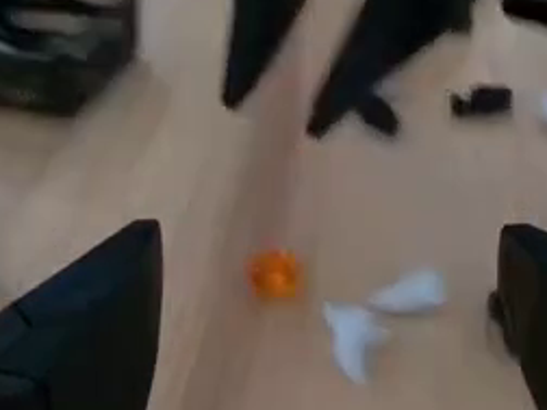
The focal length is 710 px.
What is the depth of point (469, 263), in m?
0.310
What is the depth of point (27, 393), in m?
0.059
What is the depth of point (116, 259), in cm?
8.9
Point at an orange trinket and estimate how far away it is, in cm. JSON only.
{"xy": [276, 274], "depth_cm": 31.2}
